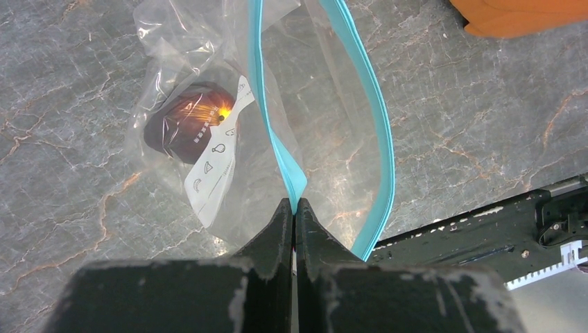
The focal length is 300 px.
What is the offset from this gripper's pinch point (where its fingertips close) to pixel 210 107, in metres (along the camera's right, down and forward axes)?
(-0.085, -0.078, 0.145)

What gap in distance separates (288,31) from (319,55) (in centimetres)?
4.1

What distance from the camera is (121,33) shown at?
28.8 centimetres

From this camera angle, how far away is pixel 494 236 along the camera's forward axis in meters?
0.407

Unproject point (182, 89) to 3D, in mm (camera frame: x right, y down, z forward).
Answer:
(-118, -79, 305)

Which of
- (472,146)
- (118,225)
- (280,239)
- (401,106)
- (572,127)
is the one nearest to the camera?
(280,239)

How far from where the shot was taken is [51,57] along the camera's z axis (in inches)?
11.03

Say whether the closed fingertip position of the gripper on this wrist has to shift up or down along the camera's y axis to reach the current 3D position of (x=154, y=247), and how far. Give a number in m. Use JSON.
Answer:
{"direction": "down", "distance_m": 0.068}

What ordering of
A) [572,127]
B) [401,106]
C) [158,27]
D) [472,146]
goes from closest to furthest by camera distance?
[158,27], [401,106], [472,146], [572,127]

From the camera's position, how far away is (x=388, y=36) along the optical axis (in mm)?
339

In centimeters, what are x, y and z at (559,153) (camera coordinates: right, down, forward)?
(35.9, -1.9, 40.9)

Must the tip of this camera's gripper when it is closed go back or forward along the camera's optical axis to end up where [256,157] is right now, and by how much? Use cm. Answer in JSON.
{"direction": "forward", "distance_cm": 17.9}

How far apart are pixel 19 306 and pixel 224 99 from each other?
301 mm

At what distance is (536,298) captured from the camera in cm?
43.8

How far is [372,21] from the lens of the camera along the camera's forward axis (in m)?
0.333

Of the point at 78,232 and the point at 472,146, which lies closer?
the point at 78,232

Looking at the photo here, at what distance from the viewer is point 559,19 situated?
0.265 m

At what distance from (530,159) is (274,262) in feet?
1.501

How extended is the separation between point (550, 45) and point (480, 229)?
25.4 centimetres

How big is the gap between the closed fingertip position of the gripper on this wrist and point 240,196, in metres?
0.200

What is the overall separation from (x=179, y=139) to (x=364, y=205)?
0.727 feet

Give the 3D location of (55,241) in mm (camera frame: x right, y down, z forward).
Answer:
(-250, 76, 305)

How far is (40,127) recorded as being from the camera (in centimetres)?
28.7

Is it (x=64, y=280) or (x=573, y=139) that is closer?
(x=64, y=280)

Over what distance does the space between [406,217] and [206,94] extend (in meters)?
0.277

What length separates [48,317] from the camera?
1.030 feet

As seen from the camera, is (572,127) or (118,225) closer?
(118,225)
